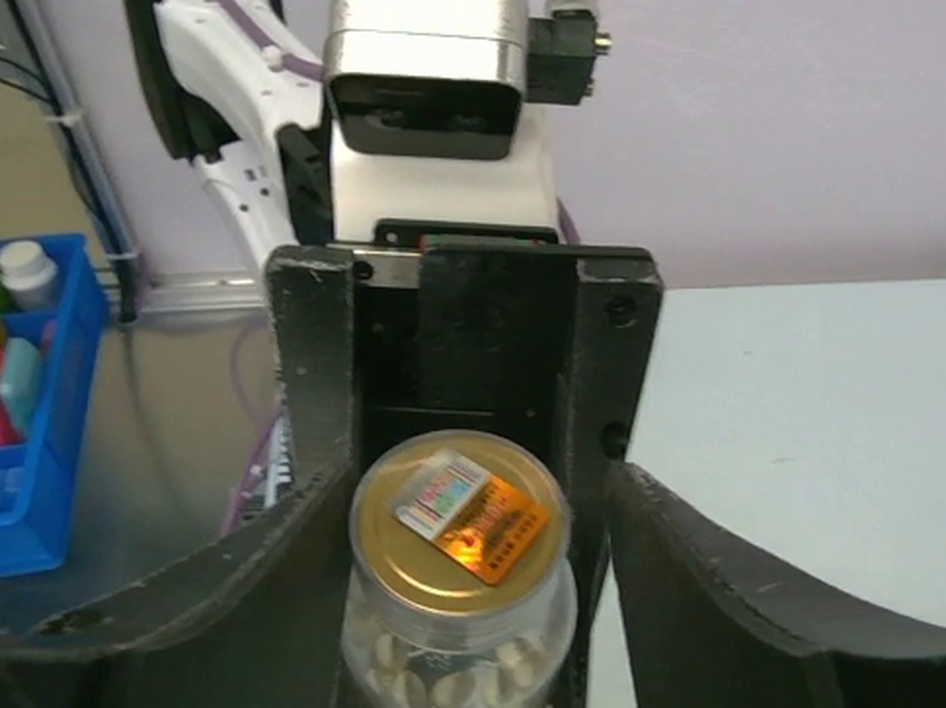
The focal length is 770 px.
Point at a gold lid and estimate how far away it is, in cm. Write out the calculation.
Position in the image: (414, 572)
Opposite edges: (352, 523), (568, 523)
Size in the image = 568 − 352 = 216 px
True size ≈ 4.0 cm
Depth = focal length × true size ÷ size in the image = 770 × 4.0 ÷ 216 = 14.3 cm
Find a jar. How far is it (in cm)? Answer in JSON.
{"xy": [453, 654], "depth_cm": 14.1}
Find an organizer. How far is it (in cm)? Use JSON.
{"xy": [2, 500], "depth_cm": 62.7}
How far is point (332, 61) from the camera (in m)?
0.162
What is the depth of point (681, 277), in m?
0.933
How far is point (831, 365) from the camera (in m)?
0.810
